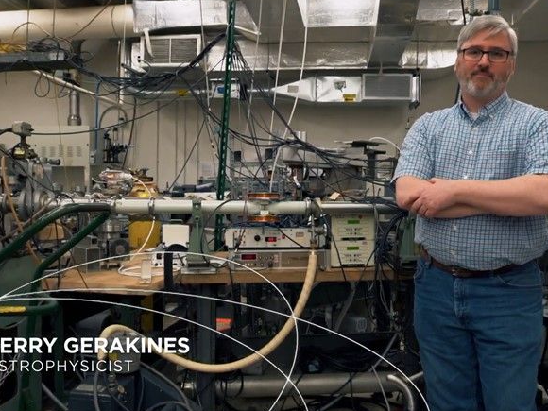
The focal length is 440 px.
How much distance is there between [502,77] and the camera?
133 centimetres

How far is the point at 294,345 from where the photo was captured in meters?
2.34

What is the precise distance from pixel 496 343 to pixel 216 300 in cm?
116

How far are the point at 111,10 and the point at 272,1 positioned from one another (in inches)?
73.9

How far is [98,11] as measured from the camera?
14.1 feet

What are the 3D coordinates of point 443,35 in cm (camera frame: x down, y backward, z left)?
(-170, -433, -170)

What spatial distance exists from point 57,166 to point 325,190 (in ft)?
11.0

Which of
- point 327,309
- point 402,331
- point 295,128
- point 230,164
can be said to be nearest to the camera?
point 402,331

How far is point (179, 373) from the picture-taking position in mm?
2204

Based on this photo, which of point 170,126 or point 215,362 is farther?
point 170,126

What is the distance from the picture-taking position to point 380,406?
2441 millimetres

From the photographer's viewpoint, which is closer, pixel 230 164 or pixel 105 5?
pixel 230 164

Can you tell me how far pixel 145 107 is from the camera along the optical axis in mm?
5493

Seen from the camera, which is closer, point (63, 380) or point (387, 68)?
point (63, 380)

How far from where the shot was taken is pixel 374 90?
14.6ft

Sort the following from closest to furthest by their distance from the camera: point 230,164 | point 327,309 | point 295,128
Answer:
point 327,309
point 230,164
point 295,128

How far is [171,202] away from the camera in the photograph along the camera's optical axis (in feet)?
6.70

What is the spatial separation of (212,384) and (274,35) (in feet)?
10.5

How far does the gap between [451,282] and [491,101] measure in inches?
23.2

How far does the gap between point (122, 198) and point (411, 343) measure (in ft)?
5.15

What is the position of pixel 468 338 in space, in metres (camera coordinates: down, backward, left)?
(0.42, -1.38, -0.62)

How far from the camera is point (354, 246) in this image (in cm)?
199

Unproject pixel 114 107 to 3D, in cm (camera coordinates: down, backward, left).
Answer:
(-120, -537, 194)
